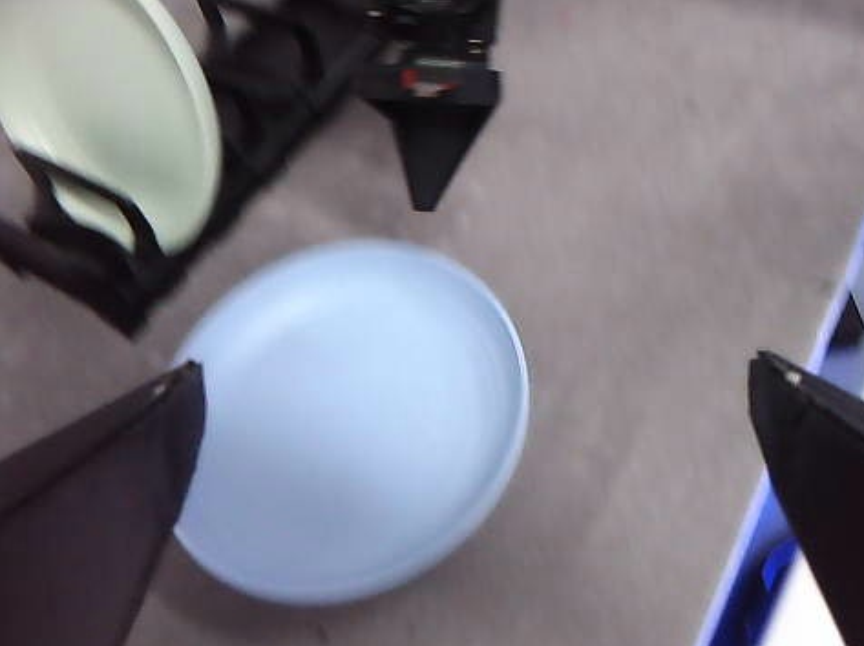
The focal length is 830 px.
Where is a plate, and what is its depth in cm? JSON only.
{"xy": [362, 362], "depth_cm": 47.6}
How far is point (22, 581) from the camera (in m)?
0.09
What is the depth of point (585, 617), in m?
0.38
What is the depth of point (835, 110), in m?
0.54
